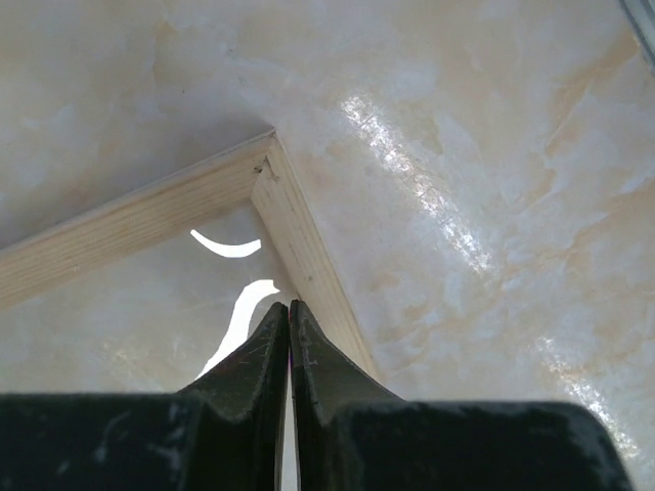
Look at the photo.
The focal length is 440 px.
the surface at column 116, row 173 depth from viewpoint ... 14.8 centimeters
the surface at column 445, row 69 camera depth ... 15.0 centimeters
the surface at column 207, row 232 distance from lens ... 15.8 centimeters
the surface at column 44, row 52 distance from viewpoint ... 13.5 centimeters
